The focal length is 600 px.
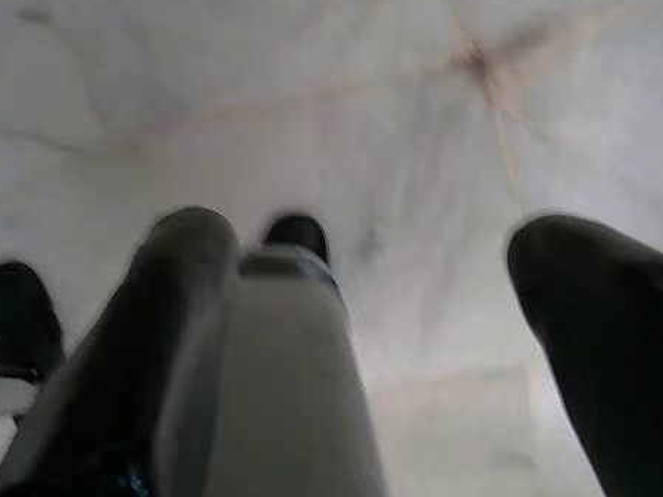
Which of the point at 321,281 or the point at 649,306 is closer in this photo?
the point at 649,306

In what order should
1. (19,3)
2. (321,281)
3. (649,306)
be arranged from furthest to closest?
(19,3) → (321,281) → (649,306)

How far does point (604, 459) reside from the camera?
7.8 centimetres

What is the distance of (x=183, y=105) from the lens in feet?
1.95

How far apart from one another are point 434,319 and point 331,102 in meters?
0.25

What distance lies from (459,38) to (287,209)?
0.795 feet

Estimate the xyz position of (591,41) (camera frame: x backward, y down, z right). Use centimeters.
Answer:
(-59.6, -20.5, 25.8)

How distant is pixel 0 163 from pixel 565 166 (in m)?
0.58

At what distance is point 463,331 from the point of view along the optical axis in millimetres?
626

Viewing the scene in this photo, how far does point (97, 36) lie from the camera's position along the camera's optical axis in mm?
583

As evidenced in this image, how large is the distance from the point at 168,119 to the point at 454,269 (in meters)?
0.33

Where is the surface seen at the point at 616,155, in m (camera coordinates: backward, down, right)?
(-0.609, -0.094, 0.286)

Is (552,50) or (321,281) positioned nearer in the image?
(321,281)

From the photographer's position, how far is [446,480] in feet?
2.12

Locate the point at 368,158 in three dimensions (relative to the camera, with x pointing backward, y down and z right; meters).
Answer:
(-0.603, -0.092, 0.037)

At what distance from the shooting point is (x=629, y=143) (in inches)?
23.95

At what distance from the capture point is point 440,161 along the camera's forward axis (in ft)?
1.99

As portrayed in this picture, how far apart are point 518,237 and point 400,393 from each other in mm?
557

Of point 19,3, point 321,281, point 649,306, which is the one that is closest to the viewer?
point 649,306

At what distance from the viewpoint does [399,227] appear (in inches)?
24.11

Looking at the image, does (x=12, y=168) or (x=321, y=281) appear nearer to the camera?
(x=321, y=281)

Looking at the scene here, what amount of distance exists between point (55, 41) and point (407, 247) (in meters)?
0.42

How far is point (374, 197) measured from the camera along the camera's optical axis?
0.61m
